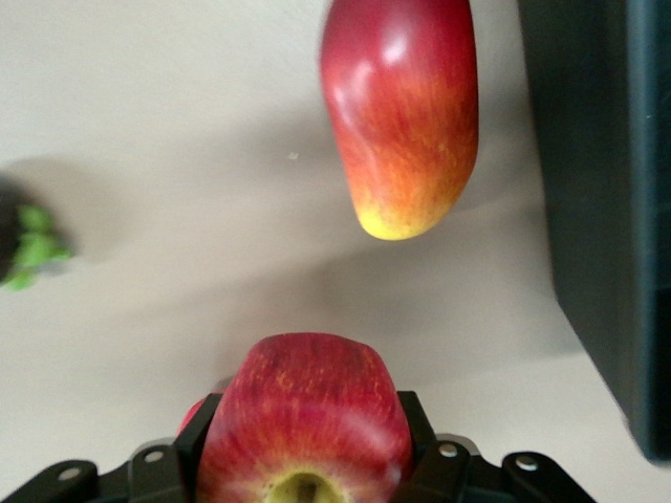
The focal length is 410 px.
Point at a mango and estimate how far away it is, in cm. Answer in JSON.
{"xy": [405, 116], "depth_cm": 15.3}
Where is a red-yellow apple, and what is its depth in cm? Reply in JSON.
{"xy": [303, 419], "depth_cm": 11.3}
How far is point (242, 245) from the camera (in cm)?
24.1
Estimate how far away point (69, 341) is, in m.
0.280
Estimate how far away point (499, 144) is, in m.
0.210
